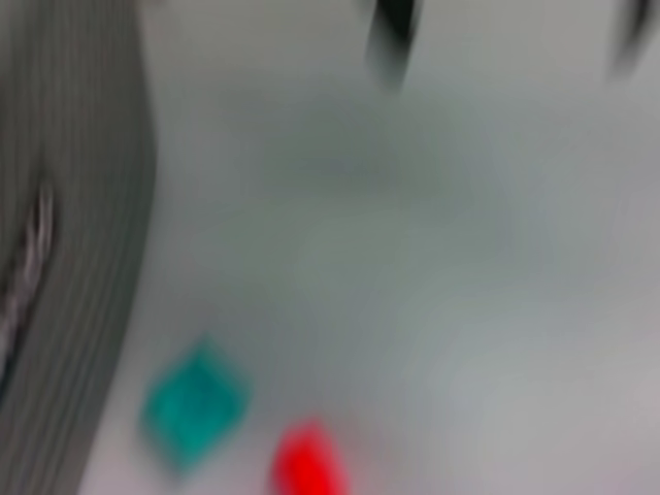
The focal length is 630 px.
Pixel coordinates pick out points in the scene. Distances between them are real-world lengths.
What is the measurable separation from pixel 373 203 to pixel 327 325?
2.78 inches

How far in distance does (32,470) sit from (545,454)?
0.585ft

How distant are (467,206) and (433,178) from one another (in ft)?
0.07

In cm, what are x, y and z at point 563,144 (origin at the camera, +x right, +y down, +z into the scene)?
(12.6, -5.6, 33.3)

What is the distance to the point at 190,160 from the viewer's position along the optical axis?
1.035ft

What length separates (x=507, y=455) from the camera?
0.788 feet

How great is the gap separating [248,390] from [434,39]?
240 millimetres

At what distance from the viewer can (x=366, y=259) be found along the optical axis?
28.8 cm

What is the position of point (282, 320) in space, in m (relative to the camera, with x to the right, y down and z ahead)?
(-0.018, 0.030, 0.268)

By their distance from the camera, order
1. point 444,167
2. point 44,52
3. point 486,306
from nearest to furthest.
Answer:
point 44,52 → point 486,306 → point 444,167

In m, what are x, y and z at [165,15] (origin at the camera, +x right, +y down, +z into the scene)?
(-0.093, -0.140, 0.376)

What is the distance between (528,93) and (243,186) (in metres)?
0.17

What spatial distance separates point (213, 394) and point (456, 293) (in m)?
0.11

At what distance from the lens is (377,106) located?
1.123ft

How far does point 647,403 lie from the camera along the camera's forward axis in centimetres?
25.5

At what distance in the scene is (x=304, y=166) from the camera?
317mm

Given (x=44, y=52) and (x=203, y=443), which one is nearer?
(x=44, y=52)

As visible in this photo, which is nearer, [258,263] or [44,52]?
[44,52]

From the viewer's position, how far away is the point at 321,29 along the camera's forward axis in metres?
0.38

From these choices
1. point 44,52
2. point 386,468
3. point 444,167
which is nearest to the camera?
point 44,52

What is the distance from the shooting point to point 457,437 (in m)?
0.24

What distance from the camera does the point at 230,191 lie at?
1.004 ft

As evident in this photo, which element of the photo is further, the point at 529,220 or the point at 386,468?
the point at 529,220
